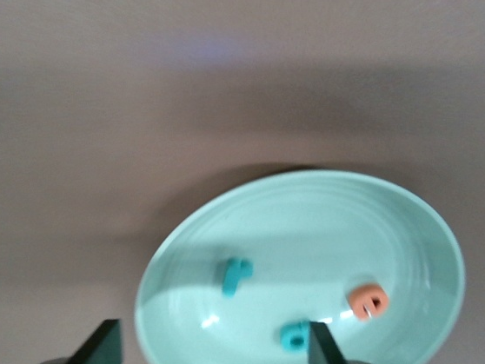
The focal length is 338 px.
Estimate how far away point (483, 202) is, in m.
0.20
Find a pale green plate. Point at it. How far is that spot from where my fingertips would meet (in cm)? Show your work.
Where the fingertips would meet: at (218, 330), depth ≈ 16.4 cm
Pale green plate: at (307, 216), depth ≈ 19.9 cm
Forward = object depth − fingertip depth = 19.9 − 16.4 = 3.5 cm
Right of the fingertips ≈ 5.1 cm
Down from the fingertips ≈ -5.5 cm
Distance = √(forward² + right² + down²) = √(3.5² + 5.1² + (-5.5)²) = 8.3 cm
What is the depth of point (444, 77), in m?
0.17
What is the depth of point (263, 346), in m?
0.25
